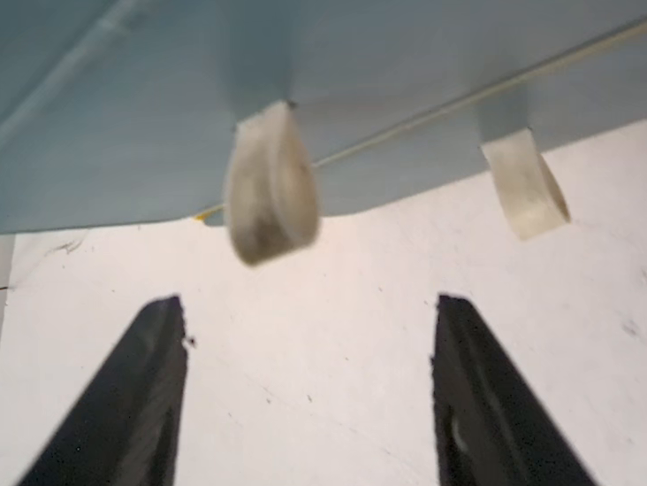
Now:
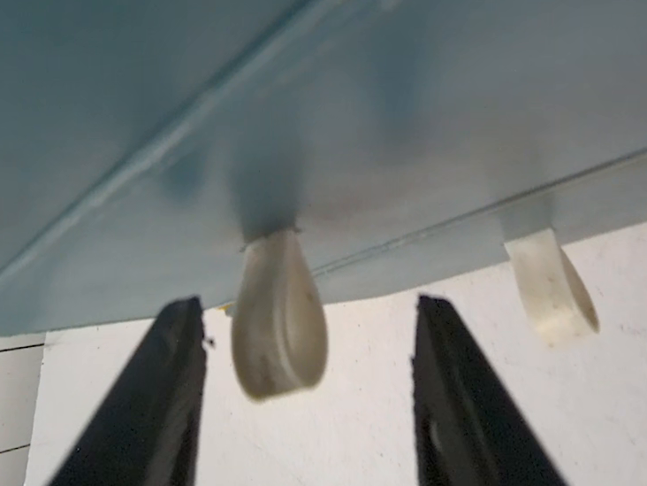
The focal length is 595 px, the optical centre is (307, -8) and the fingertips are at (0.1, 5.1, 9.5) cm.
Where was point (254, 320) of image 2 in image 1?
[248, 187]
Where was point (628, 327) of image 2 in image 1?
[585, 222]
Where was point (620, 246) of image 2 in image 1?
[583, 149]
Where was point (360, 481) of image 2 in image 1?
[324, 385]
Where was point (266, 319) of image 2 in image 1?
[261, 182]
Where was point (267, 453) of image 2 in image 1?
[233, 368]
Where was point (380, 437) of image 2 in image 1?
[344, 343]
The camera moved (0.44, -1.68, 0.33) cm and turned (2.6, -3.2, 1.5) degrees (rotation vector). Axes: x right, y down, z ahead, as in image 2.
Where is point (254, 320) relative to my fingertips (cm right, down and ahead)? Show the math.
Match in image 1: (248, 187)
Lens distortion: small
Without the rotation = (248, 187) rotated by (-2.6, 3.2, -1.5) degrees = (286, 218)
Parallax in y = 218 - 320 = -102 px
Pixels from centre = 218 - (-8) = 226 px
Depth = (focal length * move down - pixels from centre * move ahead) / parallax = (595 * (-1.68) - 226 * 0.33) / (-102) = (-999.6 - 74.58) / (-102) = -1074.18 / (-102) = 10.5 cm
Right of the camera ~ -0.9 cm
Down from the camera ~ 5.4 cm
From the fingertips = (right, down, depth) - fingertips = (-0.9, 5.4, 10.5) - (0.1, 5.1, 9.5) = (-1.0, 0.3, 1.0) cm
Between the fingers? maybe
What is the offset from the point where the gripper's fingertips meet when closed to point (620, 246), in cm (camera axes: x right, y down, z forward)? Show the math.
Match in image 1: (583, 149)
Lens distortion: small, but non-square pixels can throw off triangulation
Depth ~ 16.4 cm
Right of the camera ~ 8.7 cm
Down from the camera ~ 6.5 cm
From the fingertips = (right, down, depth) - fingertips = (8.7, 6.5, 16.4) - (0.1, 5.1, 9.5) = (8.6, 1.4, 6.9) cm
Between the fingers? no
